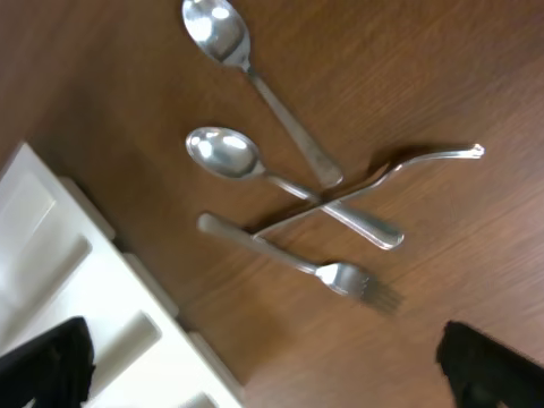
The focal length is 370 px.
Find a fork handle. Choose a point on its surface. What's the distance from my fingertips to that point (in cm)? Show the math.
Where the fingertips would meet: at (264, 337), depth: about 9.5 cm
Fork handle: at (214, 226), depth: about 34.6 cm
Forward = object depth - fingertip depth = 34.6 - 9.5 = 25.1 cm
Right of the fingertips: about -4.7 cm
Down from the fingertips: about -1.3 cm
Total distance = sqrt(forward^2 + right^2 + down^2) = sqrt(25.1^2 + (-4.7)^2 + (-1.3)^2) = 25.6 cm
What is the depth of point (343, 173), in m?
0.300
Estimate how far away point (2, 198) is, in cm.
36.3
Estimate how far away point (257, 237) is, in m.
0.334
